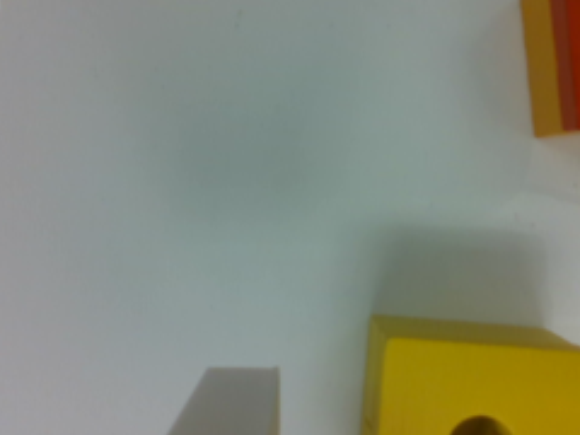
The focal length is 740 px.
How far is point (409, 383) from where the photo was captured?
0.17 meters

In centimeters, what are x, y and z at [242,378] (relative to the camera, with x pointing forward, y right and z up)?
(13.1, -0.8, -2.8)

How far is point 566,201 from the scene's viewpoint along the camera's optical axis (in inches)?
7.91

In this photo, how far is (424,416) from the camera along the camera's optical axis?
175 millimetres

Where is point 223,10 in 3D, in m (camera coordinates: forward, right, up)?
(0.198, -0.018, 0.055)

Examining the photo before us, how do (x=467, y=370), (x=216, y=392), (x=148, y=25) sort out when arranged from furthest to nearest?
(x=148, y=25), (x=467, y=370), (x=216, y=392)

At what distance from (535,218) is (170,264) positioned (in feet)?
0.33

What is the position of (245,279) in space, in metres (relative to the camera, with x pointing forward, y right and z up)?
(0.201, -0.012, -0.017)

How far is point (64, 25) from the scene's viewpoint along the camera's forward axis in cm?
19.8

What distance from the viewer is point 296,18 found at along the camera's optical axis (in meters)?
0.20

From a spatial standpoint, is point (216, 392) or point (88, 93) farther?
point (88, 93)

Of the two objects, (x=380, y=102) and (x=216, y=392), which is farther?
(x=380, y=102)

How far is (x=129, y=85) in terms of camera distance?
199 millimetres

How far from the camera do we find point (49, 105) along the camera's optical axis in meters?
0.20

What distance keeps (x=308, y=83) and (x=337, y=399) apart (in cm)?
8.6

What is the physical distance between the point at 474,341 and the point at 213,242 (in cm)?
7.3

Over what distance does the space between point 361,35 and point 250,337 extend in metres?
0.09

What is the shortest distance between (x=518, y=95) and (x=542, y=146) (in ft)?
0.05

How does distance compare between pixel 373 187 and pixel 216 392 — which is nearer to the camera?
pixel 216 392

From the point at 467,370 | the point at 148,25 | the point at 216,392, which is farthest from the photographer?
the point at 148,25

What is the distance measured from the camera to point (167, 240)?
201 millimetres

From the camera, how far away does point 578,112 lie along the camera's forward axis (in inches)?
6.79

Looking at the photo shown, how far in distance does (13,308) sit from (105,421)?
0.127 ft
